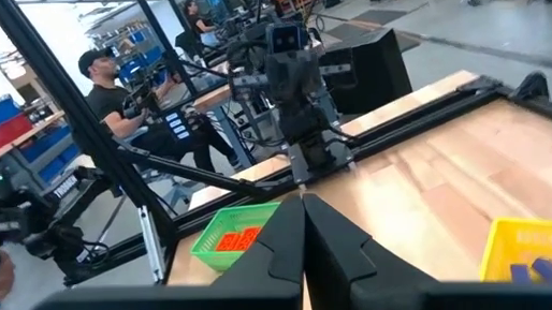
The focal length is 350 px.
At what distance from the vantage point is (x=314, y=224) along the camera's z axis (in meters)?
0.082

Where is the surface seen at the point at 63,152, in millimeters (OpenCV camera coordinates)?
(-2416, -26, 3887)

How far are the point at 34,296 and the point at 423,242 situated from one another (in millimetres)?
3112

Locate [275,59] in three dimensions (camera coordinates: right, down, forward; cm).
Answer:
(-0.1, -14.1, 50.5)

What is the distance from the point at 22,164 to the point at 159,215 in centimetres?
356.0

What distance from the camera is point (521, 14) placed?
3.055 meters

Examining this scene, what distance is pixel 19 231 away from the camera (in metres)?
0.634

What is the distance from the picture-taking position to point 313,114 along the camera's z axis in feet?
2.185

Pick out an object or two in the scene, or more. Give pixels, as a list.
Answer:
- person [113,98]

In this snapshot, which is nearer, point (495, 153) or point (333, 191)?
point (495, 153)

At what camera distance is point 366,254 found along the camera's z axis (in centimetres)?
6.7

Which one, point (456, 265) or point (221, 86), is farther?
point (221, 86)

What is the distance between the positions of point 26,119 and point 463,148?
4230 millimetres

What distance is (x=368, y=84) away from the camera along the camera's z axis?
8.184 ft

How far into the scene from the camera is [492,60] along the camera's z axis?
2.547 metres

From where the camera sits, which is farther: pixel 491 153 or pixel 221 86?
pixel 221 86

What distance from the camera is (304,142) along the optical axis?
69.5cm

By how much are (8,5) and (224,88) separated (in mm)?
1360
